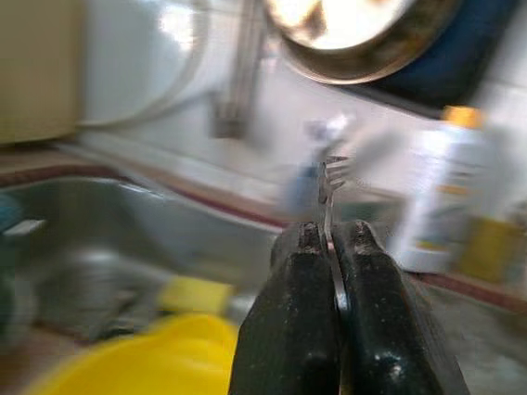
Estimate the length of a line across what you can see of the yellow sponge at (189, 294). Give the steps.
Actual size ≈ 10.0 cm
Edges: (162, 293), (229, 297)
Size in pixels = sqrt((229 - 162)^2 + (297 - 293)^2) = 67 px
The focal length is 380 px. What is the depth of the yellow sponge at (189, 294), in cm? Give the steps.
Depth = focal length * actual size / size in pixels = 380 * 10.0 / 67 = 56.7 cm
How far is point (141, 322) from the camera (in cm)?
53.5
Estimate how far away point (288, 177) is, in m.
0.556
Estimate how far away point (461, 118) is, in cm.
47.4
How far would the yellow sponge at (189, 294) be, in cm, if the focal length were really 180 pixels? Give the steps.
Depth = focal length * actual size / size in pixels = 180 * 10.0 / 67 = 26.9 cm
